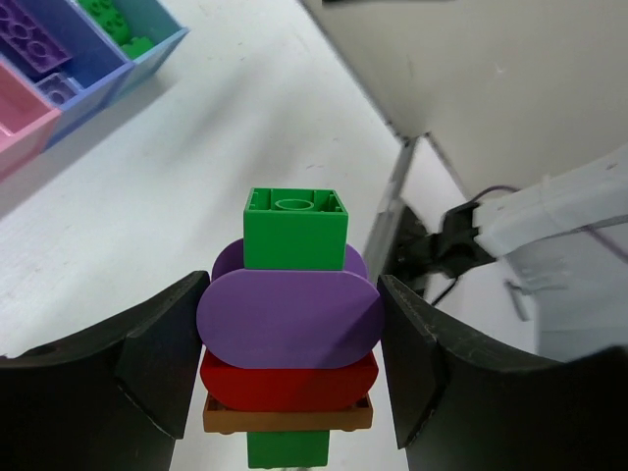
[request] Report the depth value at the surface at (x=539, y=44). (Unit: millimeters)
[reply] ~604 millimeters
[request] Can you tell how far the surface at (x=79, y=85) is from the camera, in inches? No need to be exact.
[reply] ~13 inches
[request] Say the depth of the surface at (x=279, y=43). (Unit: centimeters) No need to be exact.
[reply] ~55 centimeters
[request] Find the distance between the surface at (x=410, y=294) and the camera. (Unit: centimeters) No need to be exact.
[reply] ~12 centimeters
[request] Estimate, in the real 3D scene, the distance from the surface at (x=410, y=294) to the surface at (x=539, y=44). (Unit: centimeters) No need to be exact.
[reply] ~68 centimeters
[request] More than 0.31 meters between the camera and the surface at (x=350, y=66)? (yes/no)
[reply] Yes
